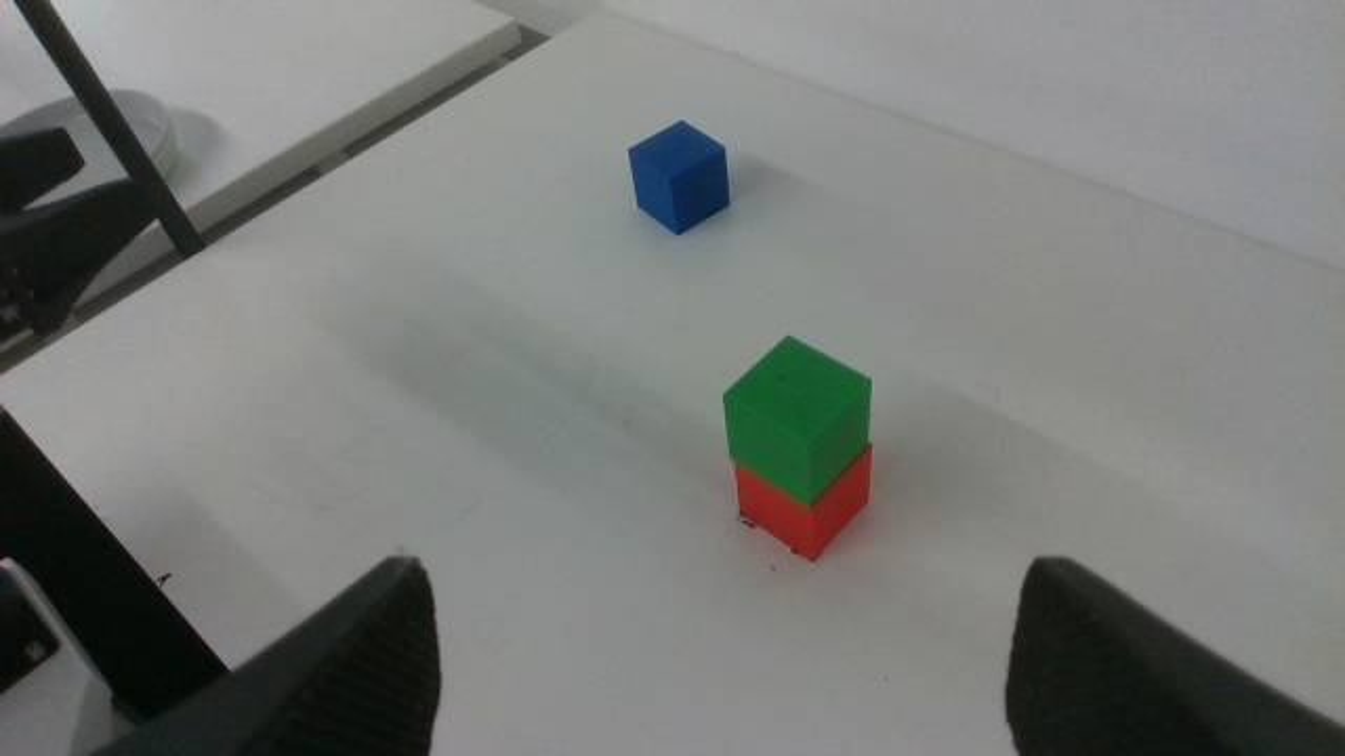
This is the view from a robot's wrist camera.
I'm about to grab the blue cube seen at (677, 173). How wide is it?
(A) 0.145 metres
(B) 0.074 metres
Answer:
(B)
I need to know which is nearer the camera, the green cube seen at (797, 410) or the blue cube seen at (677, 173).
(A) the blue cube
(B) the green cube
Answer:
(B)
